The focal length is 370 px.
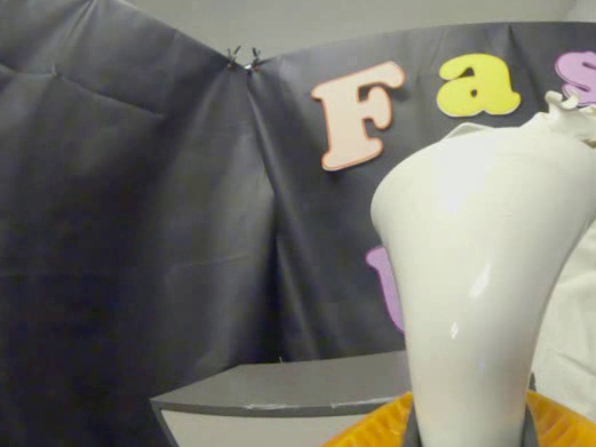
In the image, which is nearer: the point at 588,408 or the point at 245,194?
the point at 588,408

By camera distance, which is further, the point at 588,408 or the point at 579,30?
the point at 579,30

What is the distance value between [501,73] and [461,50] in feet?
0.47

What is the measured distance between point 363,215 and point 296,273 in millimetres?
230

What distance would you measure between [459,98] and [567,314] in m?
0.71

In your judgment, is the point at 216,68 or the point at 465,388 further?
the point at 216,68

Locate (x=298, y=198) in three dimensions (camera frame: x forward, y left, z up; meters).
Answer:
(0.966, 0.001, 0.072)

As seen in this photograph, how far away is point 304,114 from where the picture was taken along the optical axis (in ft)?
3.31

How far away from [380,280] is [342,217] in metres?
0.20

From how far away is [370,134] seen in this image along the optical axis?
0.93 meters

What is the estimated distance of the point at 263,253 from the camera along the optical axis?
2.994ft

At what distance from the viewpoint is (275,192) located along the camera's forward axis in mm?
982

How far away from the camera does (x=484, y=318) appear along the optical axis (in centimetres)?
8.8

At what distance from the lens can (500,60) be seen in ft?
2.72

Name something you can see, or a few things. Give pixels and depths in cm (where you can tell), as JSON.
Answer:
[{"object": "grey table", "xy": [284, 392]}, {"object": "orange ribbed basket", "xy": [575, 444], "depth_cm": 6.7}, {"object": "white garment steamer", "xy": [473, 301], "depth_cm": 9.1}]

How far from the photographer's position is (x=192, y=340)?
2.580ft

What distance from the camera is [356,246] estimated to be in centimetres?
90.6

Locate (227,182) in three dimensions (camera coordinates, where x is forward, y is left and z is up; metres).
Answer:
(0.973, 0.193, 0.118)
